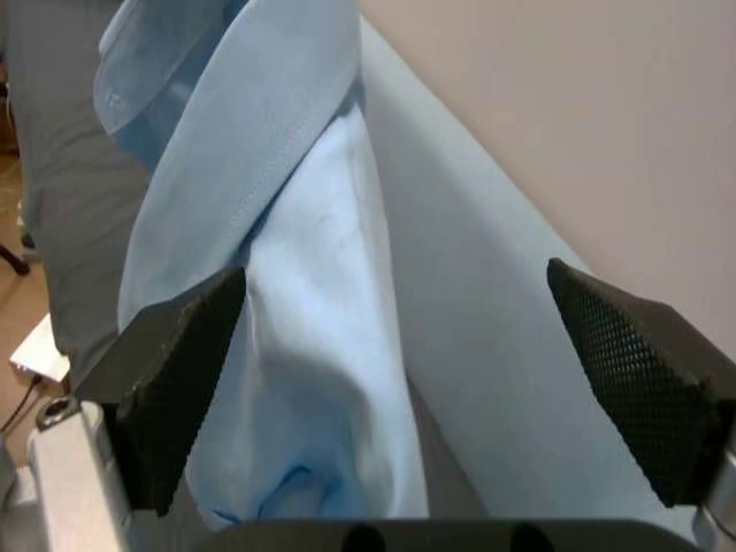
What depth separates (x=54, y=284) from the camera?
2.200 feet

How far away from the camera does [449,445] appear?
83.4 cm

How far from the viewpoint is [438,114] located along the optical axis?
78.3cm

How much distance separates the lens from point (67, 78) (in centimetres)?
95.5

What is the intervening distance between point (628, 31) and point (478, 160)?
268mm

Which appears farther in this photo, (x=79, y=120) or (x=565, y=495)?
(x=79, y=120)

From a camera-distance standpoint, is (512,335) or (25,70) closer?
(512,335)

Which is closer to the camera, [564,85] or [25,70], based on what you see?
[564,85]

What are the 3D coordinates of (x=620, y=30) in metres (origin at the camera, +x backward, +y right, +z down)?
(-0.552, 0.380, -0.270)

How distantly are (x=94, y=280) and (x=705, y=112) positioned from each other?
97.8cm

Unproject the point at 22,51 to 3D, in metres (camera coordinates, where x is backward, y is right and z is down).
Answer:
(-0.981, -0.892, -0.436)

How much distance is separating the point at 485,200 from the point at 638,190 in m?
0.236

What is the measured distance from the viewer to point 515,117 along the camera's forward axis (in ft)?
2.328

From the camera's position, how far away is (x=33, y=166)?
79.0 cm

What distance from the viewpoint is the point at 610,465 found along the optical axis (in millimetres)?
559

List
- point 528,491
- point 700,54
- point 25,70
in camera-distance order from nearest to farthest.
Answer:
point 700,54
point 528,491
point 25,70

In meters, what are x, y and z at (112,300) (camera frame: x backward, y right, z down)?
(-0.660, -0.446, 0.035)

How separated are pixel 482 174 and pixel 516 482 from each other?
0.440 metres

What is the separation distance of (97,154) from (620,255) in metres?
1.060

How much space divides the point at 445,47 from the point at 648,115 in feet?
1.271

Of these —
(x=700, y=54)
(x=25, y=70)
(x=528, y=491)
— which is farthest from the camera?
(x=25, y=70)

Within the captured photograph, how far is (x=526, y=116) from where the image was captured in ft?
2.280

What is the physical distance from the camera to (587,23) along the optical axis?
1.911ft
